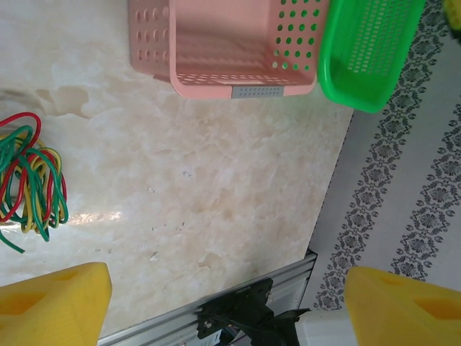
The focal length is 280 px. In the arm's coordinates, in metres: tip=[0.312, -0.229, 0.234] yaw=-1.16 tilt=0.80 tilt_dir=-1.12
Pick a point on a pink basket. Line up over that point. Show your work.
Pink basket: pixel (215, 48)
Where the gripper would land: (47, 144)
Error right in the picture ≈ 0.192 m
Error up in the picture ≈ 0.068 m
Picture right, in the arm's axes = (cos(yaw), sin(yaw)) = (cos(-1.16), sin(-1.16)) = (0.399, -0.917)
Picture up, in the arm's axes = (-sin(yaw), cos(yaw)) = (0.917, 0.399)
Move = error right × picture right + error up × picture up = 0.192 × (0.399, -0.917) + 0.068 × (0.917, 0.399) = (0.139, -0.149) m
Target = tip + move = (0.312, -0.229) + (0.139, -0.149) = (0.451, -0.378) m
Length of the move = √(0.139² + (-0.149)²) = 0.204 m
Lined up to begin with (within 0.02 m)? 0.204 ≥ 0.02, so no
